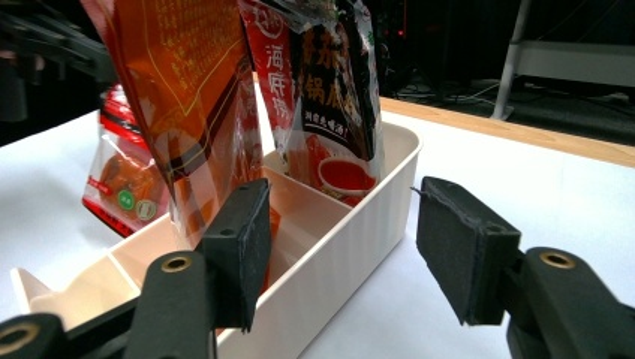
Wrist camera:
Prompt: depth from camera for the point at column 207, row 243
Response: The z-distance from the camera to the point at column 207, row 243 is 6.8 cm.

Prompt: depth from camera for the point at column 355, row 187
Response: The z-distance from the camera to the point at column 355, row 187 is 20.7 cm.

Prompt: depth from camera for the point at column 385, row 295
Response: The z-distance from the camera to the point at column 385, row 295 is 23.0 cm.

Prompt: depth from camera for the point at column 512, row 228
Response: The z-distance from the camera to the point at column 512, row 228 is 7.0 cm.

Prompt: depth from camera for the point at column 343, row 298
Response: The z-distance from the camera to the point at column 343, row 298 is 21.3 cm.

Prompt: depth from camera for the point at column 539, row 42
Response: The z-distance from the camera to the point at column 539, row 42 is 136.0 cm.

